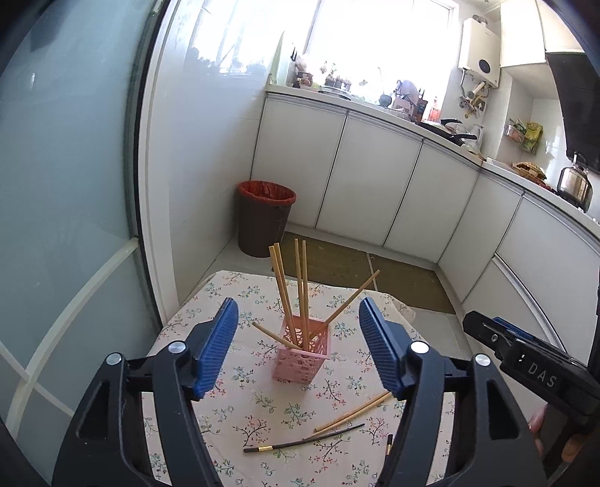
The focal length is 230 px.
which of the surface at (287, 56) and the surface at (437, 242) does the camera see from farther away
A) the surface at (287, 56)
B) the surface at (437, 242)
B
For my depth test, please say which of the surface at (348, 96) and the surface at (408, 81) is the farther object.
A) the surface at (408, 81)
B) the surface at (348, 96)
B
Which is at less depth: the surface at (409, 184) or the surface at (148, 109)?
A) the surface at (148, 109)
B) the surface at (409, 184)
A
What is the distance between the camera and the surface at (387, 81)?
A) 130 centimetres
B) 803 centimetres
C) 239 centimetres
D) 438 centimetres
A
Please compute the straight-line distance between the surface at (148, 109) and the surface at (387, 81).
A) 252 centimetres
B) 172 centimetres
B
